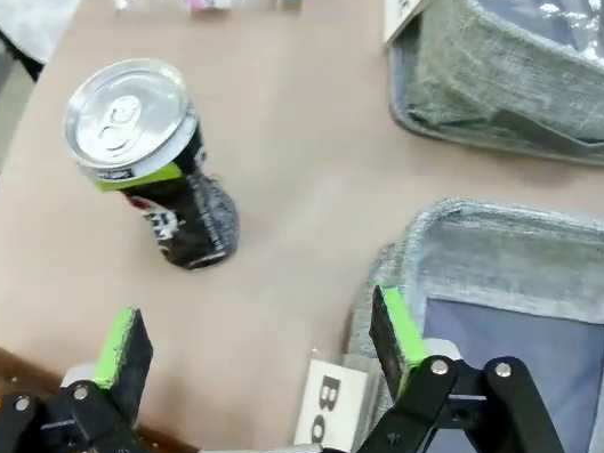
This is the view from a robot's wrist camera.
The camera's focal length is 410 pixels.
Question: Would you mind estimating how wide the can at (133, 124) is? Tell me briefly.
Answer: Close to 44 mm.

